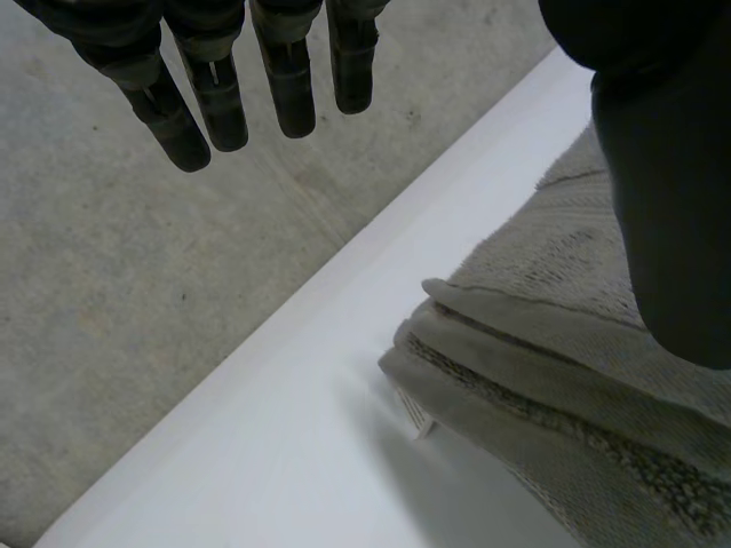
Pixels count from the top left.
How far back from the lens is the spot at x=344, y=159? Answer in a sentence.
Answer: The camera is separated from the spot at x=344, y=159 by 64.9 centimetres.
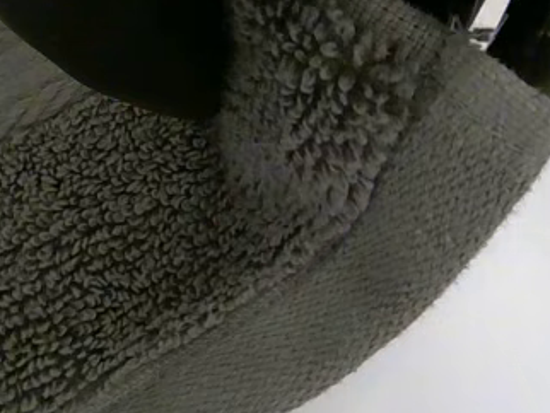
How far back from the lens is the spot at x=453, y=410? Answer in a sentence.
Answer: The camera is separated from the spot at x=453, y=410 by 27.0 centimetres.
